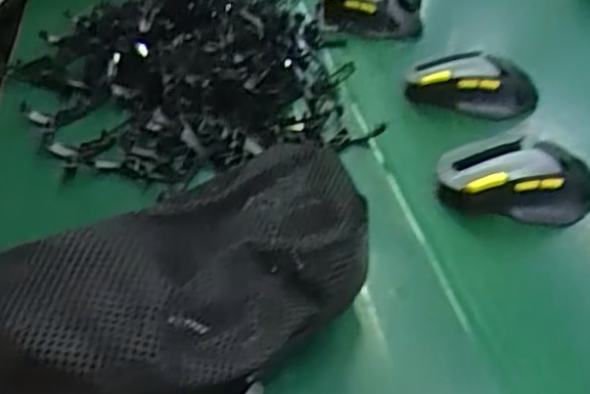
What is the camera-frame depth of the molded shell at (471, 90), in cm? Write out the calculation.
Opposite edges: (409, 70), (537, 100)
True size across the view ≈ 11.6 cm
Apparent size = √((537 - 409)² + (100 - 70)²) = 131 px
Focal length ≈ 720 px
Distance from the camera = focal length × true size / apparent size = 720 × 11.6 / 131 = 63.8 cm
